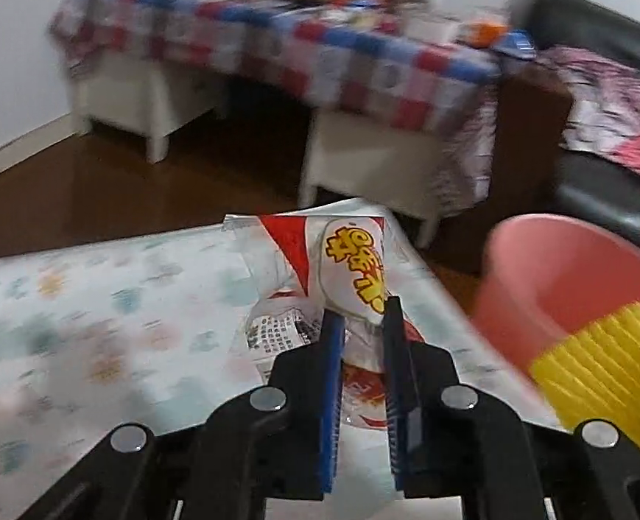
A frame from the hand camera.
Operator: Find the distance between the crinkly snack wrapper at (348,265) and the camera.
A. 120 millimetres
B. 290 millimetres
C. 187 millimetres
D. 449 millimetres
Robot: A
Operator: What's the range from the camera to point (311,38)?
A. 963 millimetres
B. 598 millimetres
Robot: A
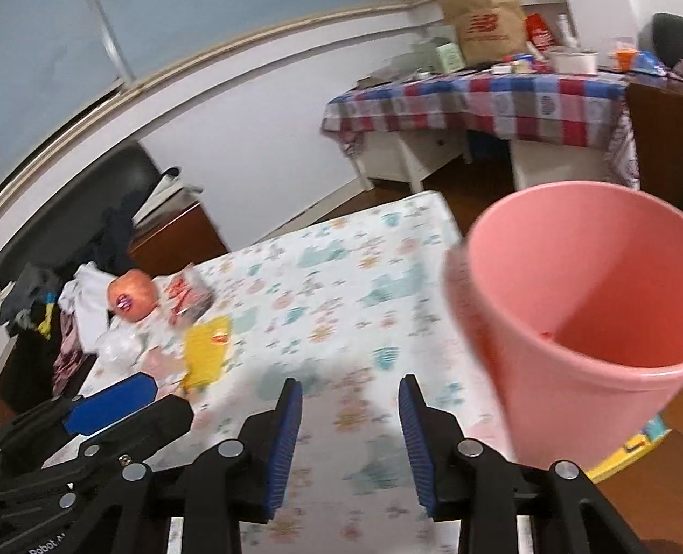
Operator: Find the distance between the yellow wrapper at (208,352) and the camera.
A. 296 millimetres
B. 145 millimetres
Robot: A
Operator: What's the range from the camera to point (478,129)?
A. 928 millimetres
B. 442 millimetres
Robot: A
